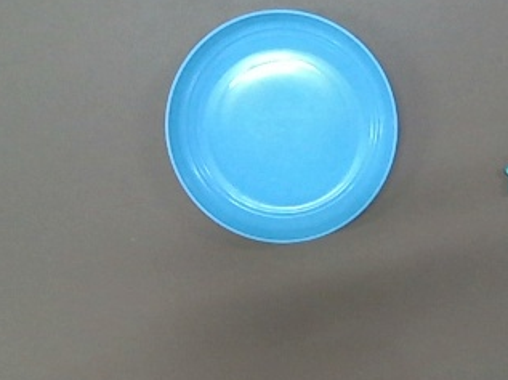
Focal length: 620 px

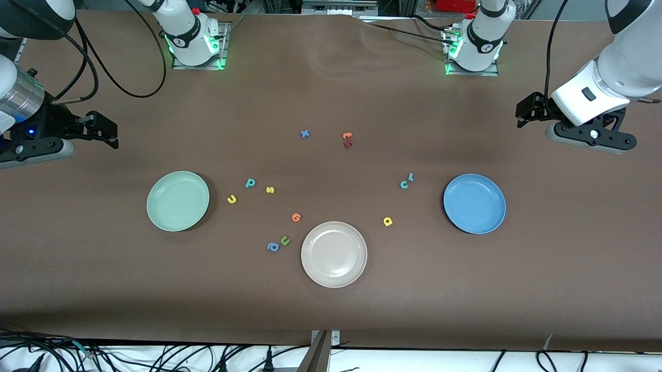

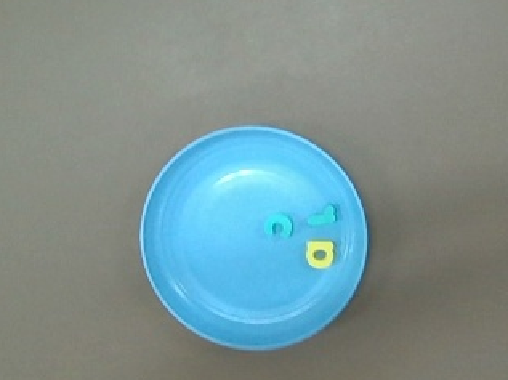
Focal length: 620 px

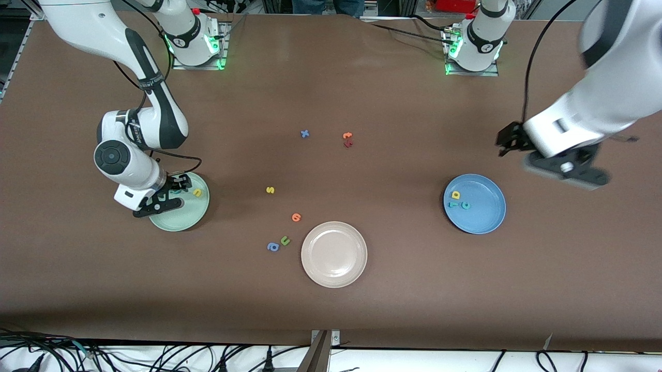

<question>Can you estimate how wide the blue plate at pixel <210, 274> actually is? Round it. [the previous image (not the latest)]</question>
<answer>~20 centimetres</answer>
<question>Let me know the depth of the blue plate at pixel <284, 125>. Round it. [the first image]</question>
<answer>~55 centimetres</answer>
